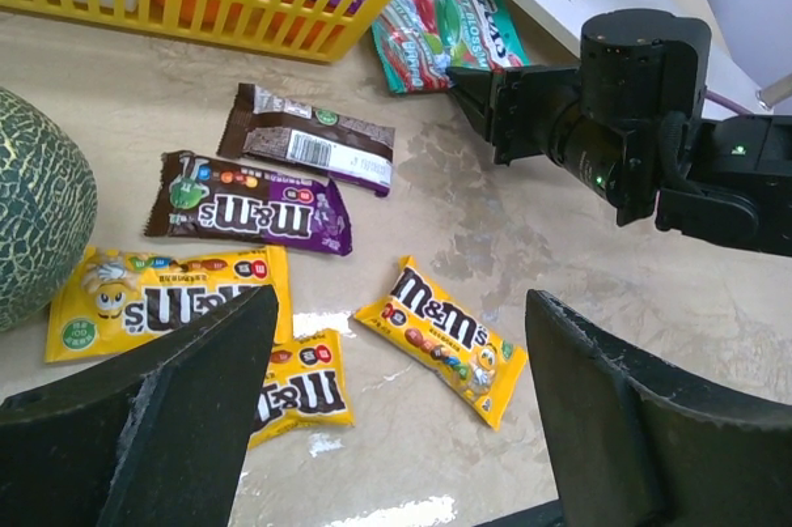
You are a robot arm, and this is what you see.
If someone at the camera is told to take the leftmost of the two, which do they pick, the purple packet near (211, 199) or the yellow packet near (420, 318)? the purple packet
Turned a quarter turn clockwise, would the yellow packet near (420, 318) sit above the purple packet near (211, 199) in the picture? no
